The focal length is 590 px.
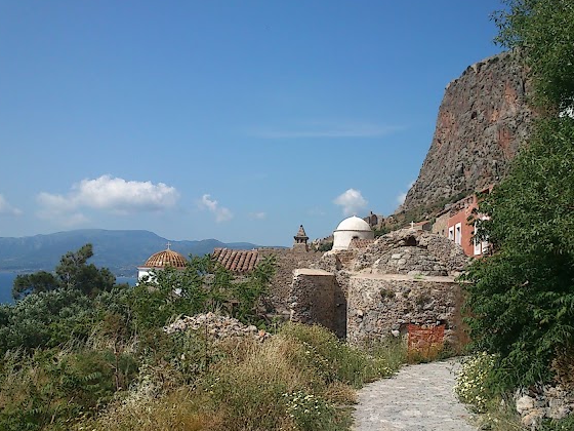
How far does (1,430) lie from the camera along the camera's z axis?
19.6 ft

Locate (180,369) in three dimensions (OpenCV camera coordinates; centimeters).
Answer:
(-146, 213, 814)

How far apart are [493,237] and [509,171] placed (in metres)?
1.05

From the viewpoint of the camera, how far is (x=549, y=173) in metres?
6.54

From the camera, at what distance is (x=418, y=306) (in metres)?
13.6

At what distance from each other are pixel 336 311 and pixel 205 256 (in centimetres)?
458

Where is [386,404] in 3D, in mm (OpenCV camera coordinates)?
(1530, 2895, 8975)

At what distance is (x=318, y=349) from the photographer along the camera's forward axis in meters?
10.8

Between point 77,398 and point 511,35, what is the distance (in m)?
7.70

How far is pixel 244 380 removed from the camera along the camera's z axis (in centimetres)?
750

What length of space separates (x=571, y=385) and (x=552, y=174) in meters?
2.26

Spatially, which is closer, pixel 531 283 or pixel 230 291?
pixel 531 283

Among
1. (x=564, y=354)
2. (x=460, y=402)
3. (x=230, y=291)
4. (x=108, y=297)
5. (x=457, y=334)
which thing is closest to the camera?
(x=564, y=354)

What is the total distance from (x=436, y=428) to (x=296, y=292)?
906cm

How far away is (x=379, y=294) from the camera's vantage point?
555 inches

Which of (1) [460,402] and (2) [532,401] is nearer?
(2) [532,401]

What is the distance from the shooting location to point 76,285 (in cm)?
3583

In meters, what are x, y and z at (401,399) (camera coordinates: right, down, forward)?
(1.82, 2.93, 9.34)

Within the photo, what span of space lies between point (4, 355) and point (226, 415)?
4741 mm

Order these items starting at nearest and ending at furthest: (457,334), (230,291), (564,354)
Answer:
(564,354) → (457,334) → (230,291)

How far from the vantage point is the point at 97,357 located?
826 cm

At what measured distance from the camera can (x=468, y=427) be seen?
7647mm

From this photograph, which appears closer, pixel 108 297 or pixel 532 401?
pixel 532 401
